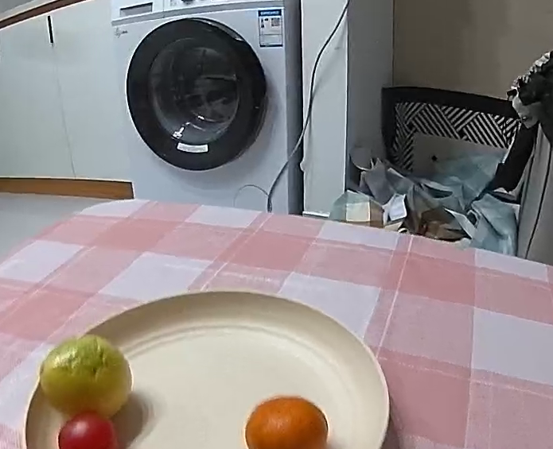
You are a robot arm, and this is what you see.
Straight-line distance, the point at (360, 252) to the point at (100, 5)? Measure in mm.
1649
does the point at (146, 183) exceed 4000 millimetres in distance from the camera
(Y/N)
N
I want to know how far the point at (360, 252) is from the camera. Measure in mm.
451
